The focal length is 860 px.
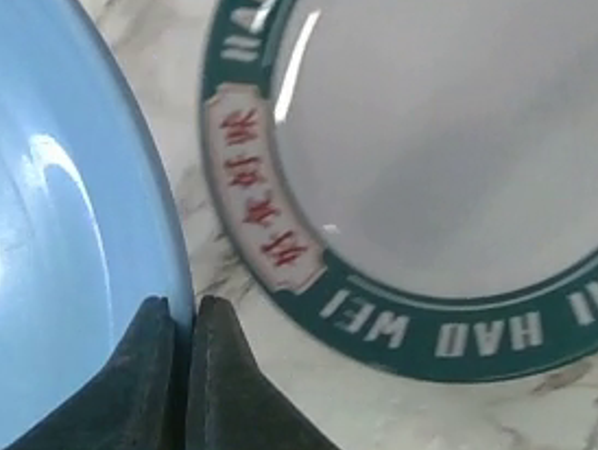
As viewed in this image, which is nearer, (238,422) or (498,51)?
(238,422)

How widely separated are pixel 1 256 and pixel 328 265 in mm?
167

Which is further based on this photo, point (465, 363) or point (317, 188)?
point (317, 188)

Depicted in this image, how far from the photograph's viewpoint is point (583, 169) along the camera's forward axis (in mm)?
278

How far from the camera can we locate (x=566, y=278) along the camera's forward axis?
0.276 meters

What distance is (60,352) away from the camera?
0.547ft

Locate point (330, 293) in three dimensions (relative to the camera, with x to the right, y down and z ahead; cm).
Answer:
(1.1, 2.5, 31.4)

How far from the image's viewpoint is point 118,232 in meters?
0.150

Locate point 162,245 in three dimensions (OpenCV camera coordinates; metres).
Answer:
(-0.022, 0.003, 0.138)

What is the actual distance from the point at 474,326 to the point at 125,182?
17.3 cm

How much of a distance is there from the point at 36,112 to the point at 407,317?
6.99 inches

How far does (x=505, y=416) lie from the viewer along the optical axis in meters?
0.302

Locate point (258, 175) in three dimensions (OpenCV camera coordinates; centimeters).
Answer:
(-1.6, -1.9, 33.5)

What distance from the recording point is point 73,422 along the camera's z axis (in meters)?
0.090

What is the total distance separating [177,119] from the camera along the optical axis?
38.4 centimetres

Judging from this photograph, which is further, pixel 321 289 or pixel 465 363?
pixel 321 289

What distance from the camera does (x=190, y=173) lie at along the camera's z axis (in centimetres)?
37.9

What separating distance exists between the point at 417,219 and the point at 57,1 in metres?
0.197

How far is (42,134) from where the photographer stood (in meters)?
0.155

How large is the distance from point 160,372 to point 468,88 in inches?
8.58

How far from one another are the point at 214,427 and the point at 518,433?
23.2cm

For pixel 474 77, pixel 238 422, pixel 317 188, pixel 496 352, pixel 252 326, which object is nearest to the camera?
pixel 238 422

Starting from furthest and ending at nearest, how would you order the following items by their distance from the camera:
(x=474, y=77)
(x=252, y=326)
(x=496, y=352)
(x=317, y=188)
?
(x=252, y=326)
(x=317, y=188)
(x=474, y=77)
(x=496, y=352)
